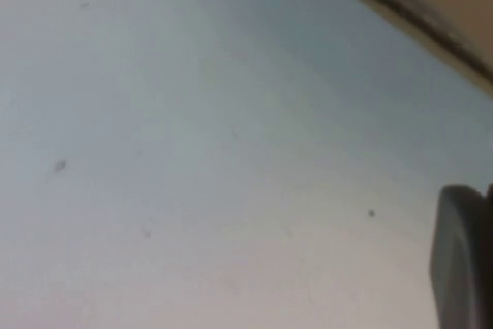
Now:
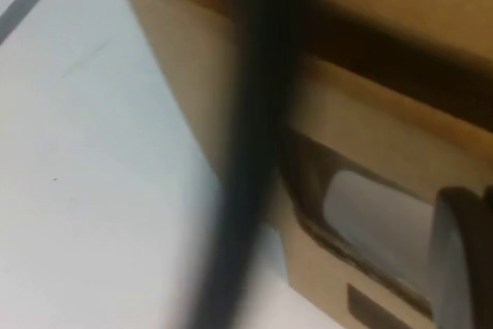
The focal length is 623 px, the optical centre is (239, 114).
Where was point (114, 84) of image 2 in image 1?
out of view
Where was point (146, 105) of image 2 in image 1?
out of view
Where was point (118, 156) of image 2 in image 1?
out of view
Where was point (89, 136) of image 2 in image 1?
out of view
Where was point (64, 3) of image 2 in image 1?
out of view
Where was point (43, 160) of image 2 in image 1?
out of view
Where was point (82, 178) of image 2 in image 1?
out of view
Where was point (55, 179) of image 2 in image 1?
out of view
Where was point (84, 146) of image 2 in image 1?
out of view
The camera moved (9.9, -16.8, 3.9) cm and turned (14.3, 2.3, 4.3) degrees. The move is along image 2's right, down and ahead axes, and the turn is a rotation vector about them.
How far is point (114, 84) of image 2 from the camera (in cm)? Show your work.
Match in image 1: out of view, so can't triangulate
Depth ≈ 56.9 cm
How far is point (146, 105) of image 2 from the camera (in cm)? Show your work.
Match in image 1: out of view, so can't triangulate
Depth ≈ 54.5 cm
